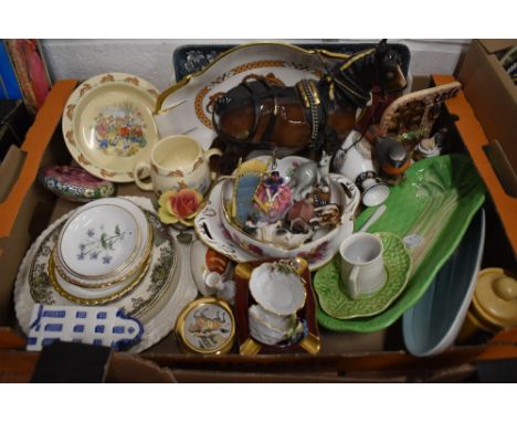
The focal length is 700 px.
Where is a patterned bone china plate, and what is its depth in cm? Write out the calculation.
Location: (228, 75)
Edges: (155, 117), (347, 55)
Apparent size = √((347 - 155)² + (117 - 55)²) = 202 px
True size ≈ 28.9 cm
Depth = focal length × true size / apparent size = 700 × 28.9 / 202 = 100.1 cm
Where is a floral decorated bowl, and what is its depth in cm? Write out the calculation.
Location: (287, 239)
Edges: (229, 234), (355, 210)
Apparent size = √((355 - 229)² + (234 - 210)²) = 128 px
True size ≈ 16.6 cm
Depth = focal length × true size / apparent size = 700 × 16.6 / 128 = 90.8 cm
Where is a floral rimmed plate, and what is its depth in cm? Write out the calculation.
Location: (138, 303)
Edges: (17, 276), (196, 289)
Apparent size = √((196 - 17)² + (289 - 276)²) = 179 px
True size ≈ 23.7 cm
Depth = focal length × true size / apparent size = 700 × 23.7 / 179 = 92.7 cm
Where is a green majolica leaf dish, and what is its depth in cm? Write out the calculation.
Location: (422, 228)
Edges: (358, 331), (464, 157)
Apparent size = √((464 - 358)² + (331 - 157)²) = 204 px
True size ≈ 28.2 cm
Depth = focal length × true size / apparent size = 700 × 28.2 / 204 = 96.8 cm
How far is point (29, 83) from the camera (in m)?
1.064
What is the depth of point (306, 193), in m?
0.923
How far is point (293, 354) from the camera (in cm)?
82.3
